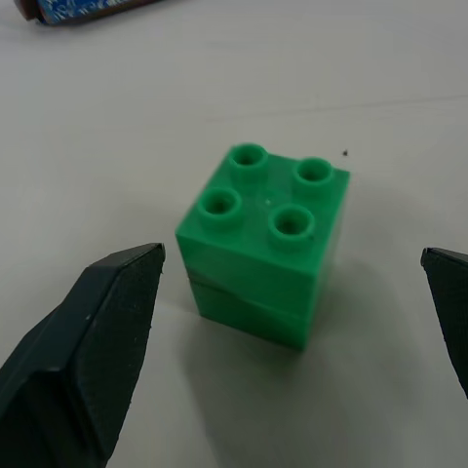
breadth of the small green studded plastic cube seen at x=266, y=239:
4 centimeters
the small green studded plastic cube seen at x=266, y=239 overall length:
5 centimeters
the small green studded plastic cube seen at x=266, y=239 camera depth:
9 centimeters
